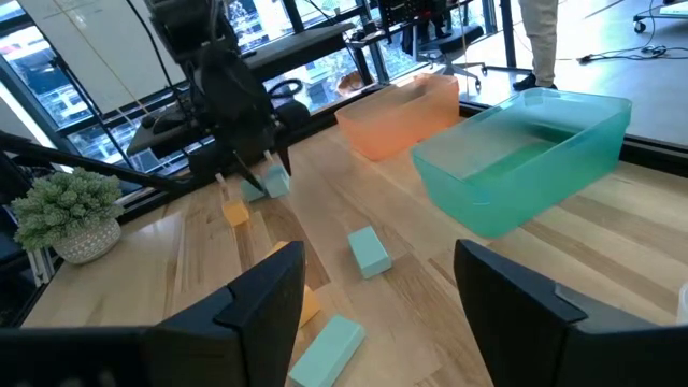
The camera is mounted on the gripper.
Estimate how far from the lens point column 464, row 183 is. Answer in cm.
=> 30.8
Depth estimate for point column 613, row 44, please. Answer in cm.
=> 285.3
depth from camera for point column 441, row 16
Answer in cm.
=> 290.1
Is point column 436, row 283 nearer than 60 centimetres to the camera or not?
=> yes
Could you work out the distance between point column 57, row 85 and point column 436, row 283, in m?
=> 3.958
